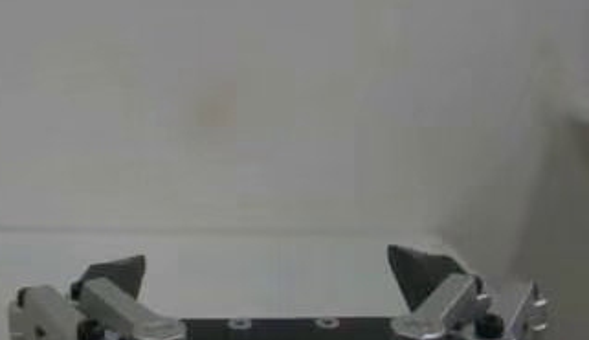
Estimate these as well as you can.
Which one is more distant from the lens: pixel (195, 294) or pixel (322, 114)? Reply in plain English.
Seen from the camera, of pixel (195, 294) and pixel (322, 114) the further one is pixel (322, 114).
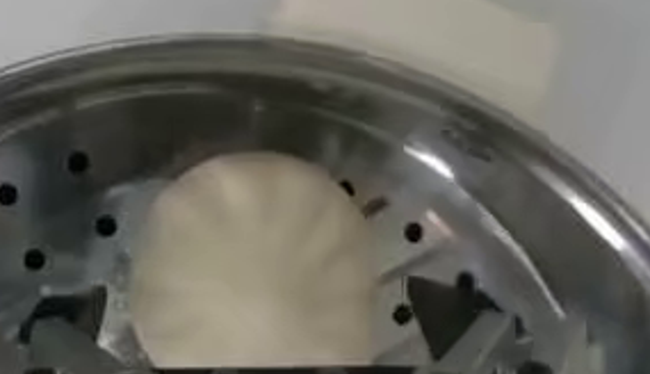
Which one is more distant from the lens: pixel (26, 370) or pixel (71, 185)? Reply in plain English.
Seen from the camera, of pixel (26, 370) and pixel (71, 185) the further one is pixel (71, 185).
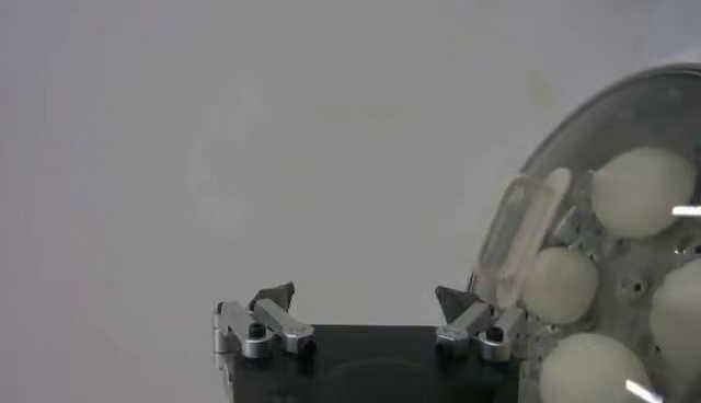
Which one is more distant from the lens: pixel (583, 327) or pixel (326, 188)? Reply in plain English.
Seen from the camera, of pixel (583, 327) and pixel (326, 188) the further one is pixel (326, 188).
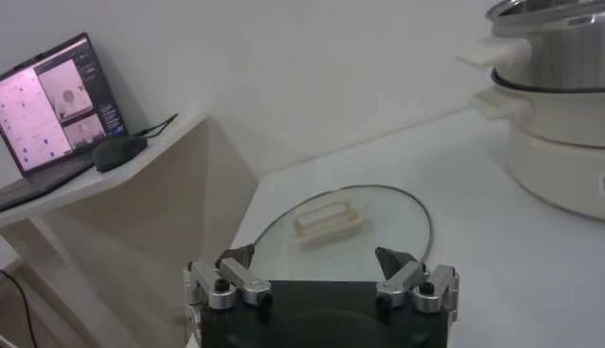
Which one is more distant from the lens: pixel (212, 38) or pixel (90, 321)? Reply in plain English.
Seen from the camera, of pixel (212, 38) and pixel (90, 321) the further one is pixel (90, 321).
